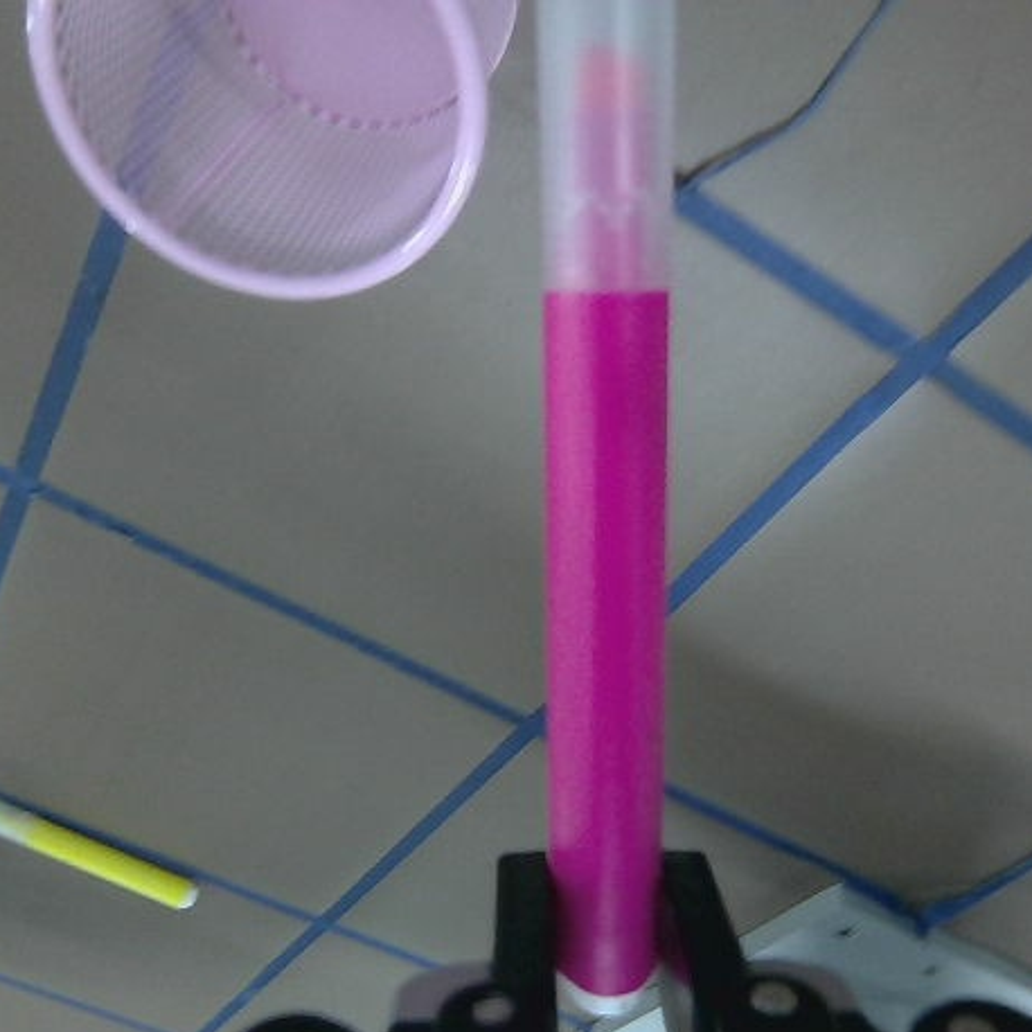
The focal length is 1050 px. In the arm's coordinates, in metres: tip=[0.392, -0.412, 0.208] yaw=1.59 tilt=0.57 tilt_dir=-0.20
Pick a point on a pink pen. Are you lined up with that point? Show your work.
Pink pen: pixel (607, 50)
Spot straight below the gripper: (602, 918)
Gap right in the image ~ -0.004 m
Gap up in the image ~ 0.116 m
Image right, in the arm's axes = (cos(yaw), sin(yaw)) = (cos(1.59), sin(1.59)) = (-0.019, 1.000)
Image up, in the arm's axes = (-sin(yaw), cos(yaw)) = (-1.000, -0.019)
Move = gap right * image right + gap up * image up = -0.004 * (-0.019, 1.000) + 0.116 * (-1.000, -0.019) = (-0.116, -0.006) m
Target = tip + move = (0.392, -0.412) + (-0.116, -0.006) = (0.276, -0.418) m
Length of the move = sqrt((-0.116)**2 + (-0.006)**2) = 0.116 m
Lined up (within 0.02 m)? 0.116 >= 0.02, so no
